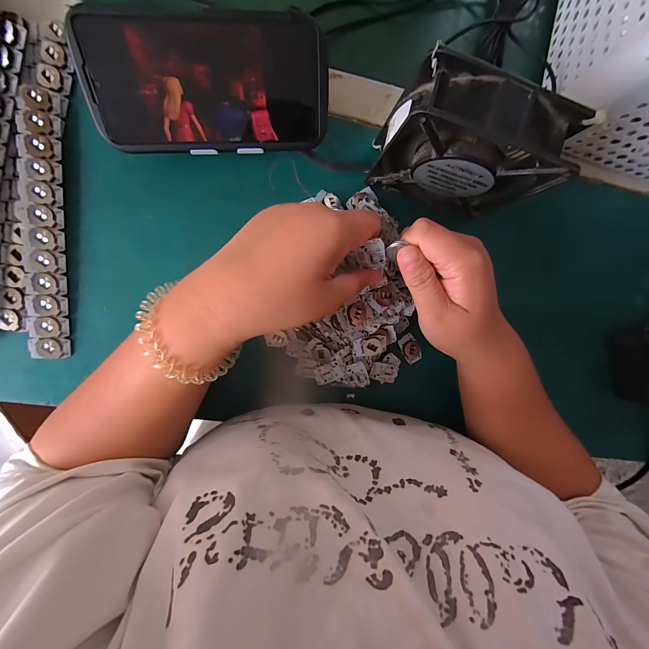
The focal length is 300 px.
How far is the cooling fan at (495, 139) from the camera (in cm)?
24.2
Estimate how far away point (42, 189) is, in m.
0.25
